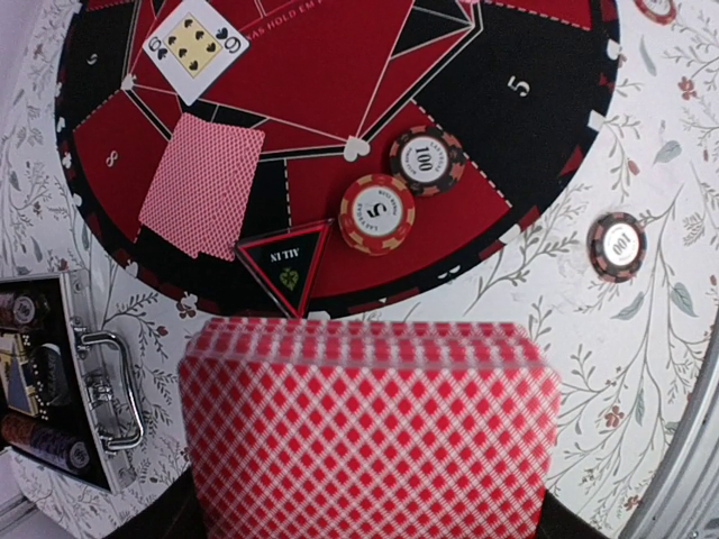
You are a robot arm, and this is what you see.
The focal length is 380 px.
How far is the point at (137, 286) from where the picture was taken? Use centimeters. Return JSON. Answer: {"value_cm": 26.4}
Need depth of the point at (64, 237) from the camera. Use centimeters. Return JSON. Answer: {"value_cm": 27.7}
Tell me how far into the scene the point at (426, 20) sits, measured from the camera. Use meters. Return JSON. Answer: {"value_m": 0.209}
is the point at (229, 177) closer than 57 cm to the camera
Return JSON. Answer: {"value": true}
